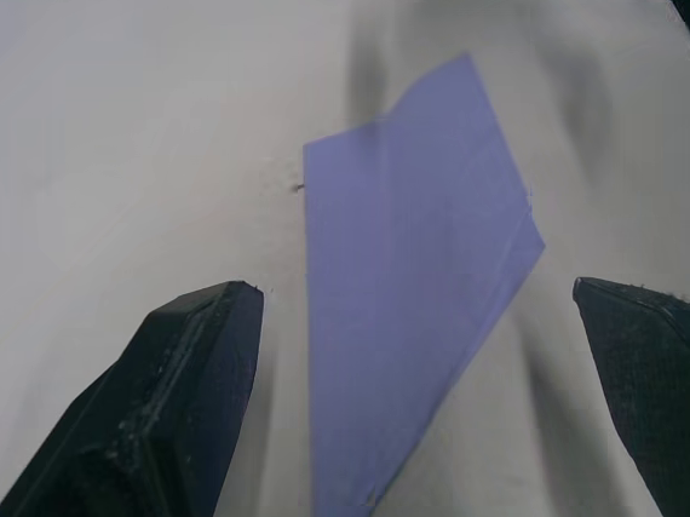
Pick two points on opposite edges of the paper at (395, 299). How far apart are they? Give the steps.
True size ~ 5.9 cm
Endpoints: (309, 302), (513, 297)
Size in pixels = sqrt((513 - 309)**2 + (302 - 297)**2) = 204 px
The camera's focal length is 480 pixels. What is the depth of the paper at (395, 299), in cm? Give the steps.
Depth = focal length * true size / size in pixels = 480 * 5.9 / 204 = 13.9 cm
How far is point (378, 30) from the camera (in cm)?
23.5
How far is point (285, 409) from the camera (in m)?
0.12
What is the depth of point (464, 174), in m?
0.16
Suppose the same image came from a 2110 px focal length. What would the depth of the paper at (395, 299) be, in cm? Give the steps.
Depth = focal length * true size / size in pixels = 2110 * 5.9 / 204 = 61.0 cm
